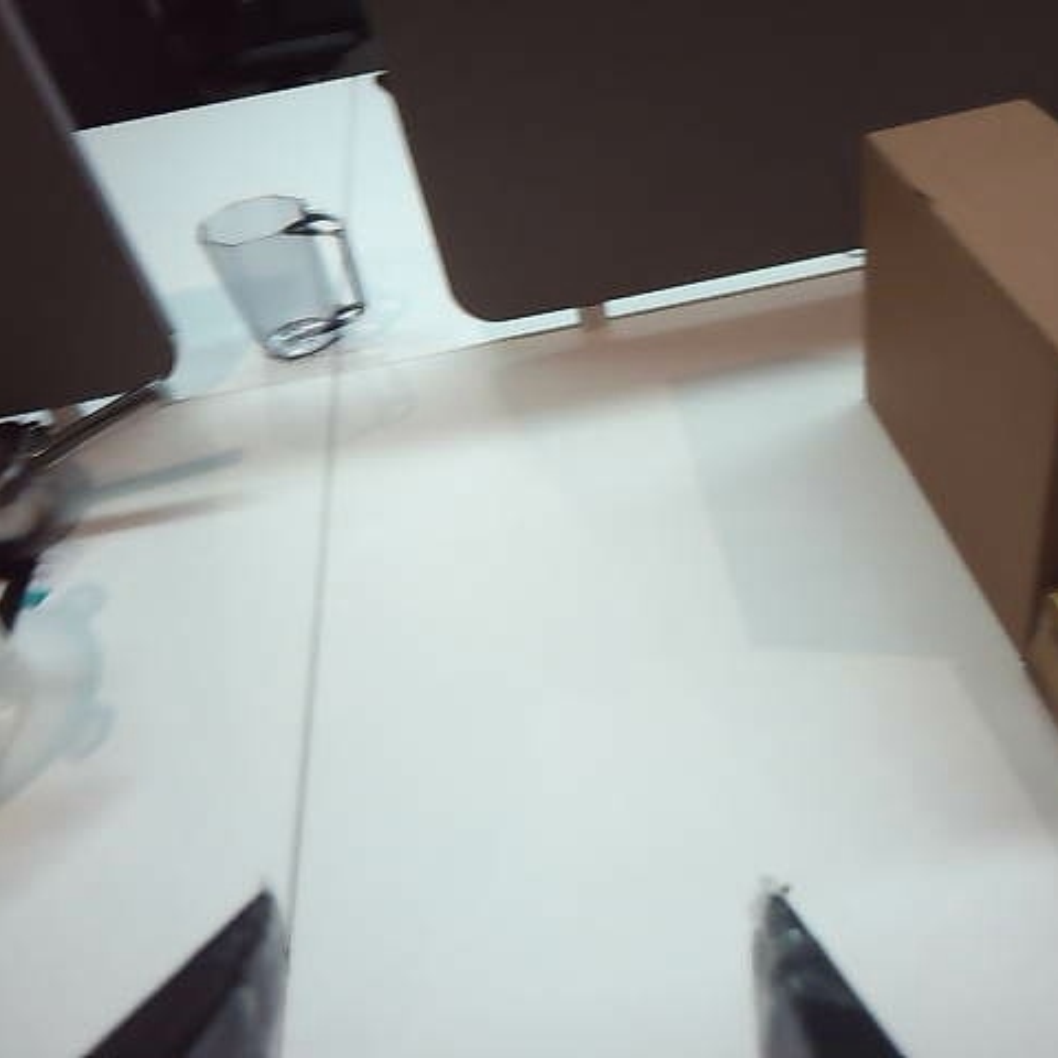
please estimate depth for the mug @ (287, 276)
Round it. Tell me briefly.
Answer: From where the picture was taken, the mug @ (287, 276) is about 75 centimetres away.
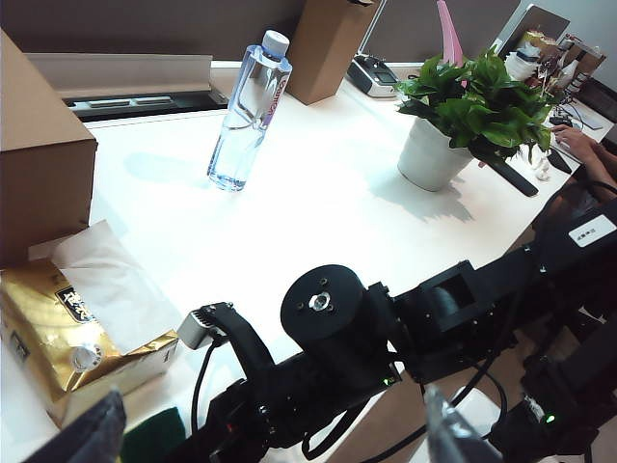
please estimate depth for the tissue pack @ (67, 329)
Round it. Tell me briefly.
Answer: From where the picture was taken, the tissue pack @ (67, 329) is about 35 centimetres away.
